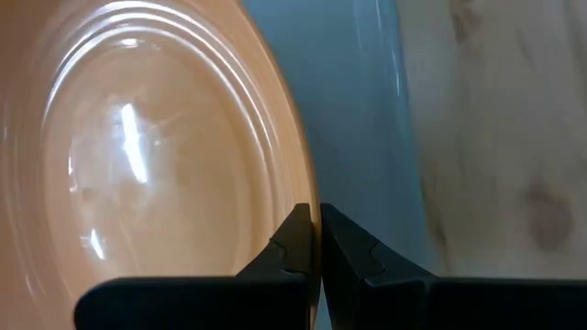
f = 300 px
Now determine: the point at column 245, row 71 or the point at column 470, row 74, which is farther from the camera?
the point at column 470, row 74
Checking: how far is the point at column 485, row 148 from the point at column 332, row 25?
10.1 centimeters
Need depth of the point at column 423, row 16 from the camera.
14.5 centimeters
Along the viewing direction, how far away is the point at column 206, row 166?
12.8 centimeters
